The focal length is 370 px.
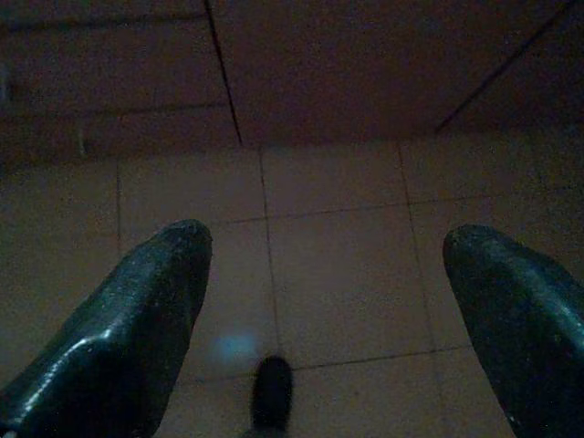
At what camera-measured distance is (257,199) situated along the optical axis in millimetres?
741

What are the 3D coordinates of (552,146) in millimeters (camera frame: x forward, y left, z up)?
(839, -605, 155)

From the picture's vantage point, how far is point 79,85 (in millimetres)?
448

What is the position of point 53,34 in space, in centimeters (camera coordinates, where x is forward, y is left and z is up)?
(35.7, 23.0, 17.5)

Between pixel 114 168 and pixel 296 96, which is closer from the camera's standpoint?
pixel 296 96

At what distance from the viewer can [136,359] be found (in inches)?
2.38

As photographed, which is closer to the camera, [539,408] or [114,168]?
[539,408]

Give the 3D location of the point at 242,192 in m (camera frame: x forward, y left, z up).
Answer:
(0.741, 0.096, 0.044)

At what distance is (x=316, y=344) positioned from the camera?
0.698m

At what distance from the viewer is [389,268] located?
28.95 inches

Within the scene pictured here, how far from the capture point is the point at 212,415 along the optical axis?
0.657 meters

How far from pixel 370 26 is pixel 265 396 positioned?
0.604 meters

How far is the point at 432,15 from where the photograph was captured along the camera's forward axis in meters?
0.390

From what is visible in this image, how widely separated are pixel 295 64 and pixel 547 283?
434 millimetres

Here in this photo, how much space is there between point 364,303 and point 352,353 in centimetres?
9.7

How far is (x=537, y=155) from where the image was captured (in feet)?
2.732

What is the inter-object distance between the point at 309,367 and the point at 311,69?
0.520 metres

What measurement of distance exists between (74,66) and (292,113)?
310mm

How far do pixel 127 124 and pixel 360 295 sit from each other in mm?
517

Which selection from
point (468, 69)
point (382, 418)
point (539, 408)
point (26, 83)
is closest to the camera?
point (539, 408)

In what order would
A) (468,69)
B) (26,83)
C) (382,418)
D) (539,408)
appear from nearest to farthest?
1. (539,408)
2. (26,83)
3. (468,69)
4. (382,418)

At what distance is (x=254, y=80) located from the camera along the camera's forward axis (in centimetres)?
47.9
